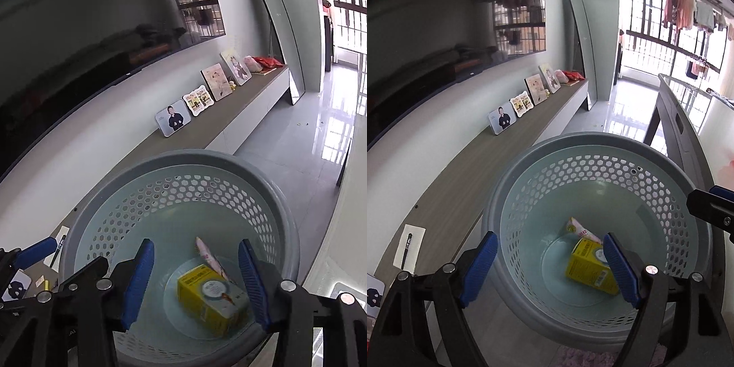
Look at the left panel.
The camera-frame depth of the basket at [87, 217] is 26 centimetres.
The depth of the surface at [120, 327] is 6 centimetres.
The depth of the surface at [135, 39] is 64 centimetres.
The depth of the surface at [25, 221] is 63 centimetres.
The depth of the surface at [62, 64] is 50 centimetres.
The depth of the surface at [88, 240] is 25 centimetres.
